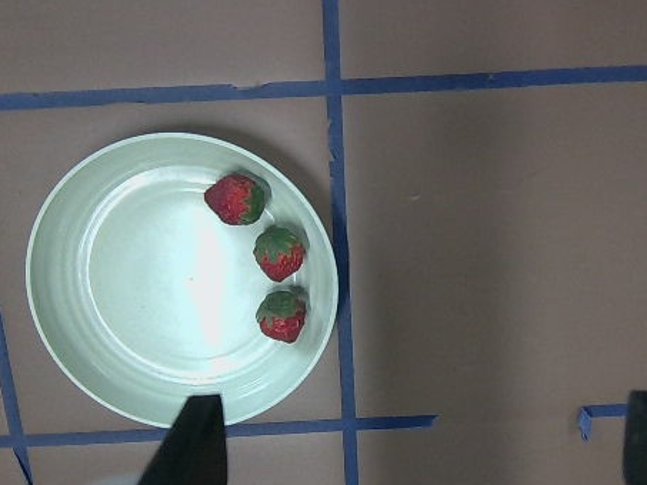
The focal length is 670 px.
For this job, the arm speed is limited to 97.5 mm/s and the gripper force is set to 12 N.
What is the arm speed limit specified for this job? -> The arm speed limit is 97.5 mm/s.
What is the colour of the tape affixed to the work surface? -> Blue
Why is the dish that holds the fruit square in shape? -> The dish is not square; it is round.
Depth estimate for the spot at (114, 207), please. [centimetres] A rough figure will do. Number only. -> 44
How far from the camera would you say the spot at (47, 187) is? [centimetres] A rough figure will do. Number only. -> 45
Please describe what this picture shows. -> The picture shows an overhead view of three strawberries on a round, pale green plate, which rests on a brown surface marked with blue tape, with dark gripper fingers visible at the lower edge and right side.
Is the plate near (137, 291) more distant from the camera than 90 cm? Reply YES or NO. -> NO
